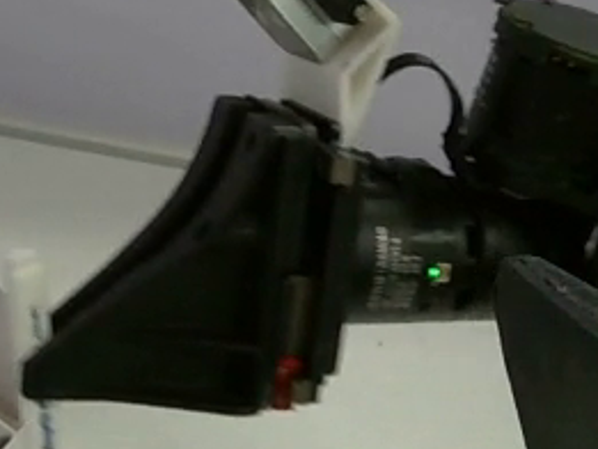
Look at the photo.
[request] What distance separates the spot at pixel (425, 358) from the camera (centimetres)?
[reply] It's roughly 74.8 centimeters from the lens.
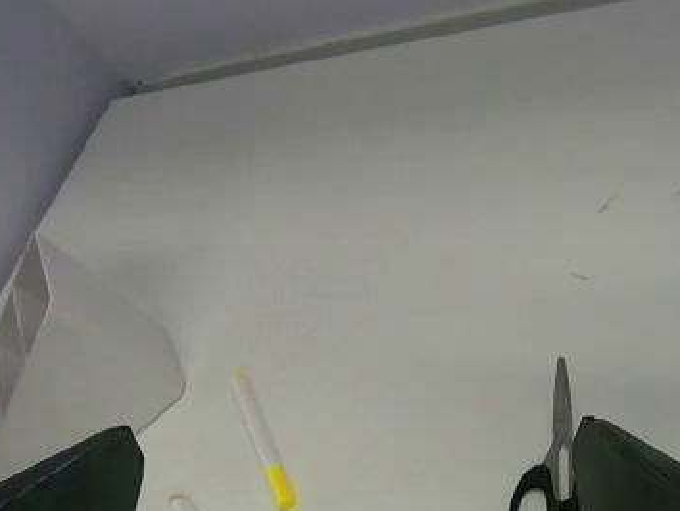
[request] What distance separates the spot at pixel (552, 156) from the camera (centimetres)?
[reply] It's roughly 52.1 centimeters from the lens.
